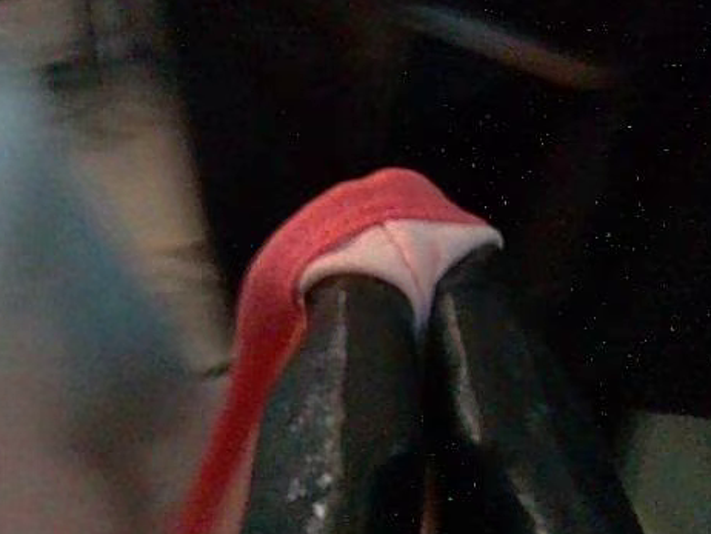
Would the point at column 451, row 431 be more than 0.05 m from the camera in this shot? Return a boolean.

true

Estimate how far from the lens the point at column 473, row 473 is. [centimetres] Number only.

6

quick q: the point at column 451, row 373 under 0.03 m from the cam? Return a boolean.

false

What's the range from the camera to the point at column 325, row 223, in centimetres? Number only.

9

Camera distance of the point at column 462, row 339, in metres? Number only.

0.07

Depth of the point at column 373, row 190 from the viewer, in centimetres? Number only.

9

